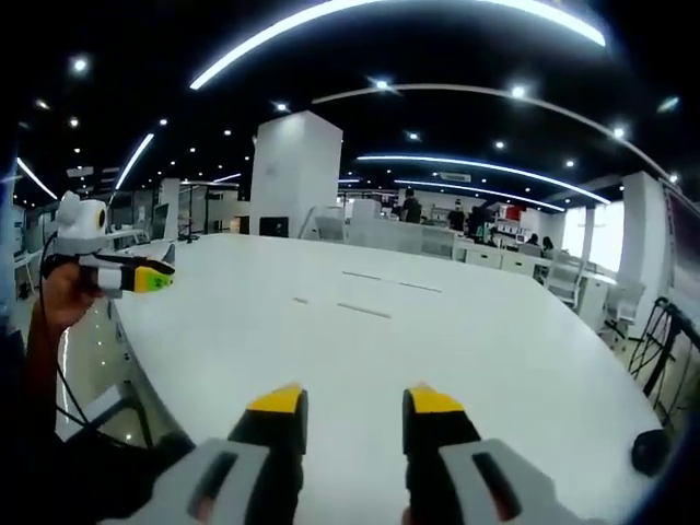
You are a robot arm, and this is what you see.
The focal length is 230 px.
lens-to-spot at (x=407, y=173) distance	5.1 m
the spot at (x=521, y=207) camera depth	4.7 m
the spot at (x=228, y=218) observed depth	5.3 m
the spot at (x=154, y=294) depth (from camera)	0.4 m
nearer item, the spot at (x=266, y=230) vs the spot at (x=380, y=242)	the spot at (x=380, y=242)
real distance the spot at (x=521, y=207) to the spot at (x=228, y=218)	7.7 m
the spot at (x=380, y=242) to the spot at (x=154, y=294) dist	1.2 m
